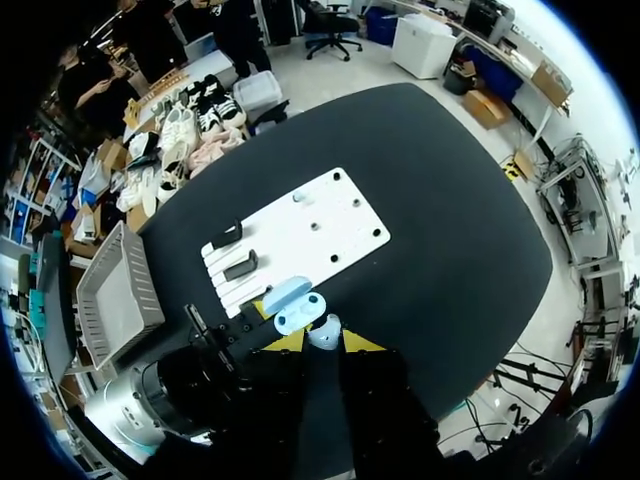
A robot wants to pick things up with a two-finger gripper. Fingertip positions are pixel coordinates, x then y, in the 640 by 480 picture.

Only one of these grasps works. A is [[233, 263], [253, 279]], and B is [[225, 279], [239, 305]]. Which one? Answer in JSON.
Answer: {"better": "A", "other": "finger_hits_object"}

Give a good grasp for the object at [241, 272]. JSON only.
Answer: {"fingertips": [[240, 258], [251, 280]]}

